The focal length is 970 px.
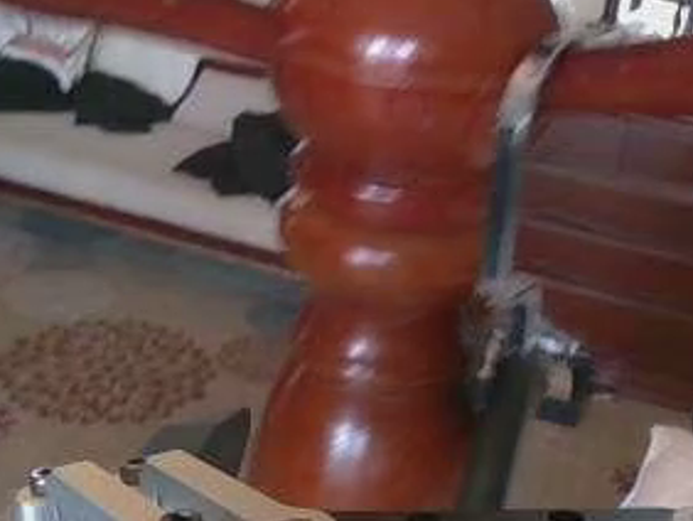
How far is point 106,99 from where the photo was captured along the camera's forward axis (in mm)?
3635

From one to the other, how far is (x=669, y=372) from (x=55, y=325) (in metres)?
1.86

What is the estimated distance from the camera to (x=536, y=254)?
9.751 feet

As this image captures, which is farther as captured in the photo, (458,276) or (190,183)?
(190,183)

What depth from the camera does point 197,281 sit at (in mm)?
3330

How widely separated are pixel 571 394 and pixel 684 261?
0.52 meters

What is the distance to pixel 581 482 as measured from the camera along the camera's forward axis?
2.54 m

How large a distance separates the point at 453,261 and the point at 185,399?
96.90 inches

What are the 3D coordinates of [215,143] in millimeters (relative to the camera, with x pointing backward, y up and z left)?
(-3344, 403, 444)

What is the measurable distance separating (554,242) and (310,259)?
2.73m

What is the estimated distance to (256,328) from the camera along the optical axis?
3.08 m

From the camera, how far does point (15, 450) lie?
237.0 cm

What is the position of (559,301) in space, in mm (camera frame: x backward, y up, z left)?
(-2968, -124, -660)

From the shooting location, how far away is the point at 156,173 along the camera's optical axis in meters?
3.15

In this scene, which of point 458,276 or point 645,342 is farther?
point 645,342

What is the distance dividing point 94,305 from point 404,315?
9.524ft

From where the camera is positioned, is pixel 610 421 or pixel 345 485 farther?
pixel 610 421

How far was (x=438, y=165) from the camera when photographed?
26.9 cm

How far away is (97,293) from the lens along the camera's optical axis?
317.5 cm

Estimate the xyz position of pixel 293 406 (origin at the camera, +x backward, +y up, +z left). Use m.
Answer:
(-0.322, -0.047, 0.017)

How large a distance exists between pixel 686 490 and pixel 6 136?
103.02 inches
